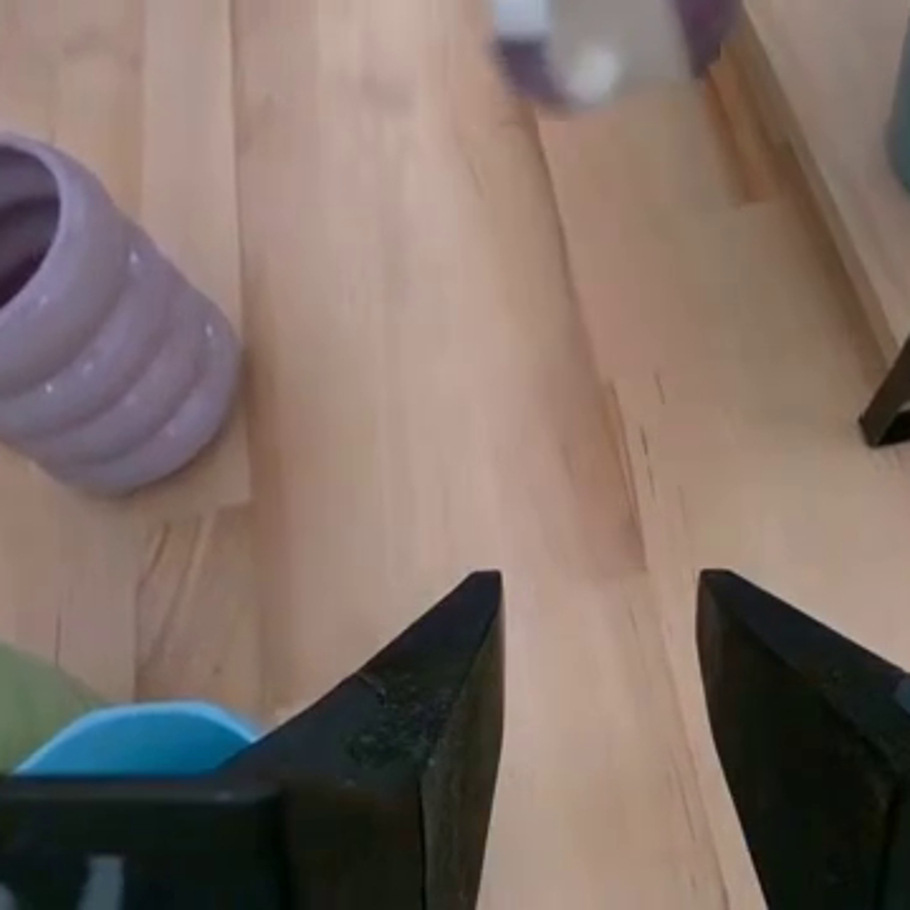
If someone blew on the ringed purple mug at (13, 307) from the side facing away from the middle of the photo, which way would it drift in the image, right or left?
Answer: Right
Is the pixel column number of the ringed purple mug higher than that of the image's centre column?
Answer: No
